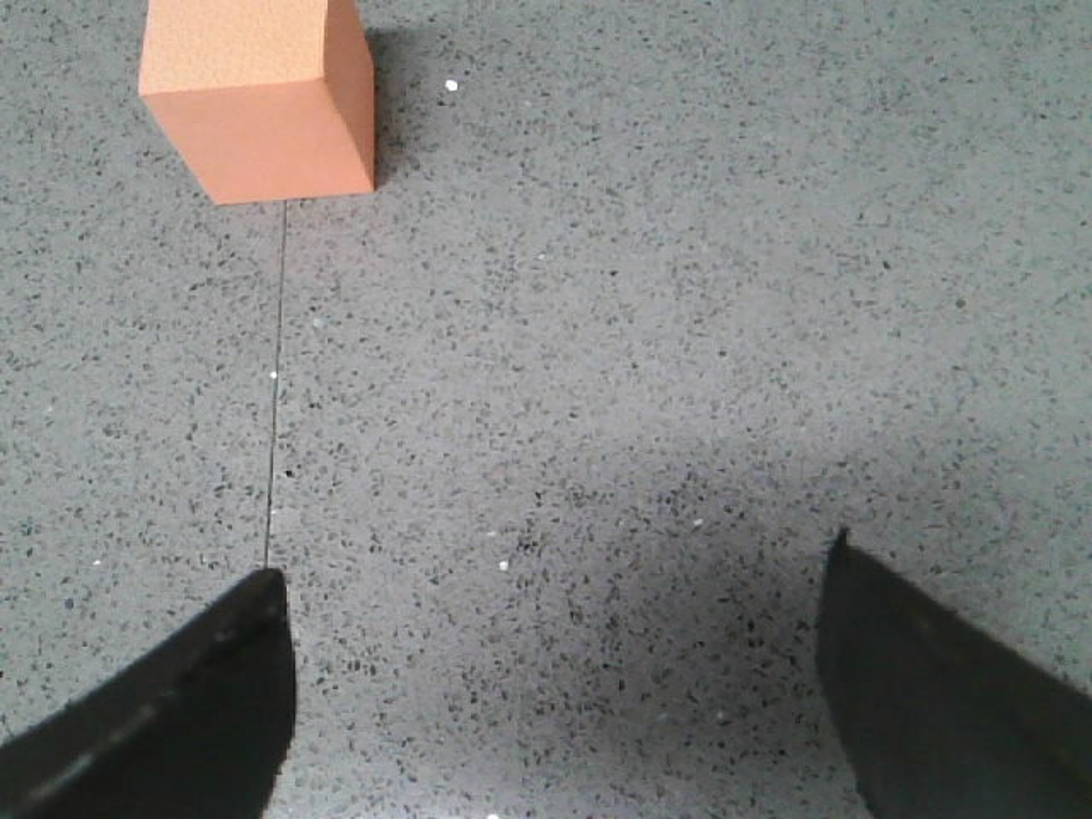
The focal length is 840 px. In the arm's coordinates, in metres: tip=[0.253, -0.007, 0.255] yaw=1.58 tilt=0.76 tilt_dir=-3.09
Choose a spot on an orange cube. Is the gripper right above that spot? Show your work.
Orange cube: pixel (260, 86)
Going straight down, the gripper lands at: (581, 690)
Error right in the picture ≈ -0.092 m
Error up in the picture ≈ 0.176 m
Picture right, in the arm's axes = (cos(yaw), sin(yaw)) = (cos(1.58), sin(1.58)) = (-0.009, 1.000)
Picture up, in the arm's axes = (-sin(yaw), cos(yaw)) = (-1.000, -0.009)
Move = error right × picture right + error up × picture up = -0.092 × (-0.009, 1.000) + 0.176 × (-1.000, -0.009) = (-0.175, -0.094) m
Goal = tip + move = (0.253, -0.007) + (-0.175, -0.094) = (0.078, -0.101) m
Length of the move = √((-0.175)² + (-0.094)²) = 0.199 m
Lined up (within 0.02 m)? 0.199 ≥ 0.02, so no
